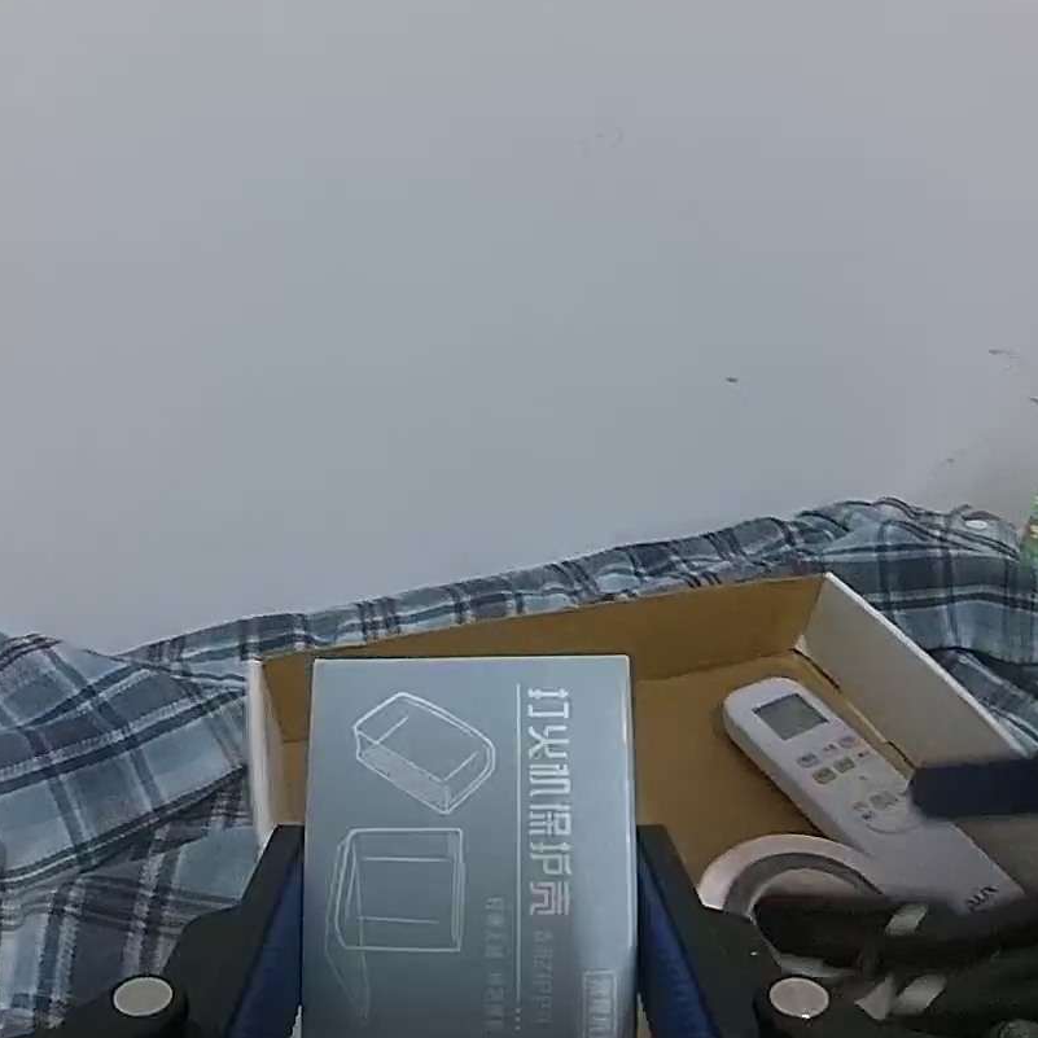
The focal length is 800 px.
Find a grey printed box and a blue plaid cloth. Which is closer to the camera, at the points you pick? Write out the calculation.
Grey printed box: pixel (467, 791), depth ≈ 10.4 cm
Blue plaid cloth: pixel (13, 837), depth ≈ 22.4 cm
Compare the depths: 10.4 < 22.4
Closer to the camera: grey printed box
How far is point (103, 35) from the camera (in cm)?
20.1
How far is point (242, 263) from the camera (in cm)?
27.4
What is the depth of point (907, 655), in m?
0.274
